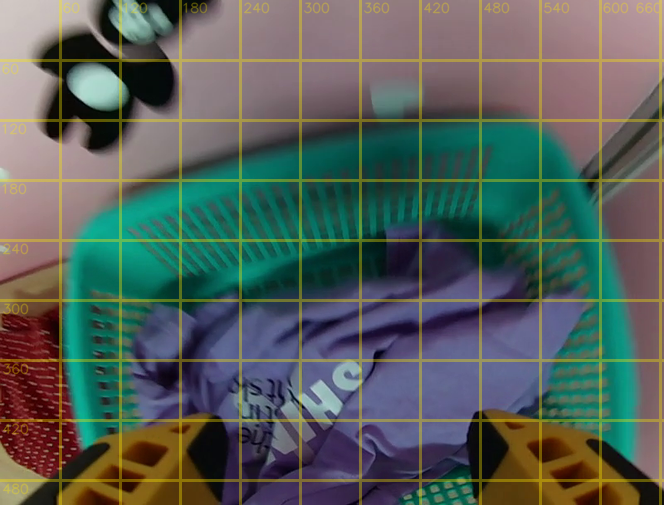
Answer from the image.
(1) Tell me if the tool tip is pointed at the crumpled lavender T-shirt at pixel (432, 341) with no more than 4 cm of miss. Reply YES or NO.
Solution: NO
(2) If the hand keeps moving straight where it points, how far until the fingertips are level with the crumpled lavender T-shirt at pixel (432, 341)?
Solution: approx. 9.9 cm
